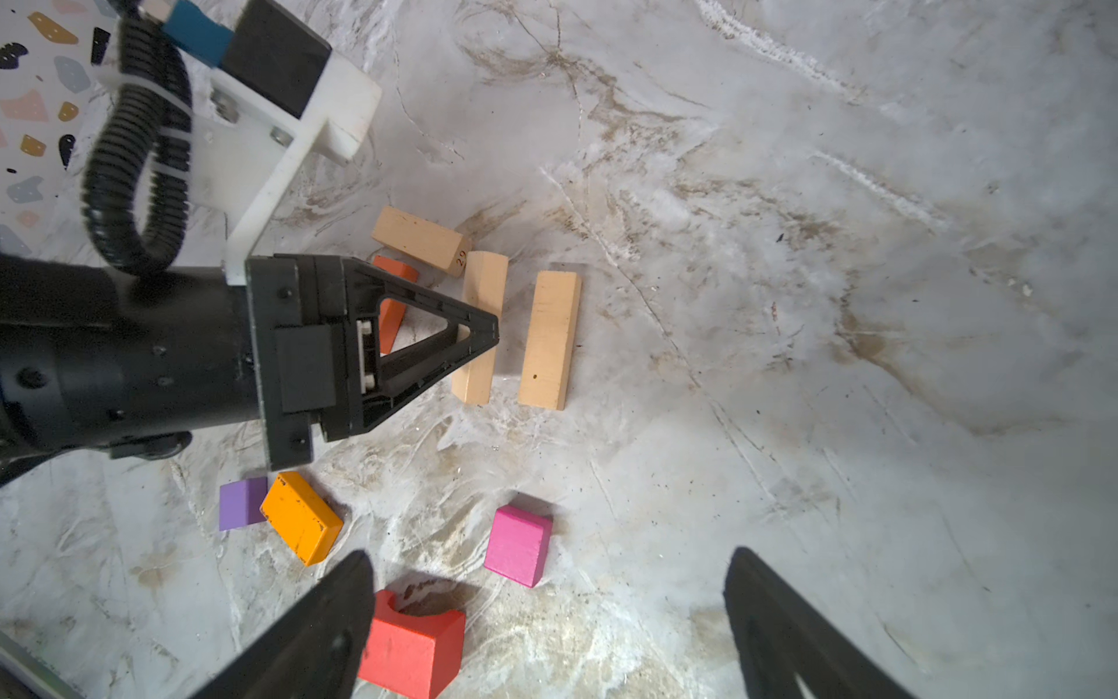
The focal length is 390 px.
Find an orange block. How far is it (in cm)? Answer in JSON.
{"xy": [304, 520], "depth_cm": 26.0}
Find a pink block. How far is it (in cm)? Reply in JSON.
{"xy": [518, 537], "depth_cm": 21.0}
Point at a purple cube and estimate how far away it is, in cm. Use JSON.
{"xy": [242, 496], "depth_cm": 28.0}
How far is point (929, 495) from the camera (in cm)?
17.1
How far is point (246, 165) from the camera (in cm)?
14.2
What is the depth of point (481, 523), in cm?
23.4
